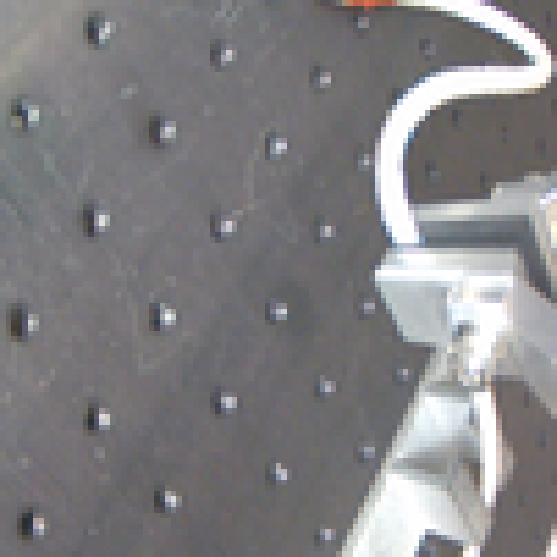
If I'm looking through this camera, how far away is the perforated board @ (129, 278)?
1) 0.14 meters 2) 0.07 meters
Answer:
1)
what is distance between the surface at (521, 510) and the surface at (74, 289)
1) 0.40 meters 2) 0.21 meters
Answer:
2)
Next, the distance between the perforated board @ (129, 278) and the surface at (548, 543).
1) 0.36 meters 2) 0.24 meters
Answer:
2)
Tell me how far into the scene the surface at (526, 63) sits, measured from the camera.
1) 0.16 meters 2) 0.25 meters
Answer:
2)
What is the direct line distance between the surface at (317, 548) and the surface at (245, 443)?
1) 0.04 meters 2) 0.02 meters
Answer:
1)
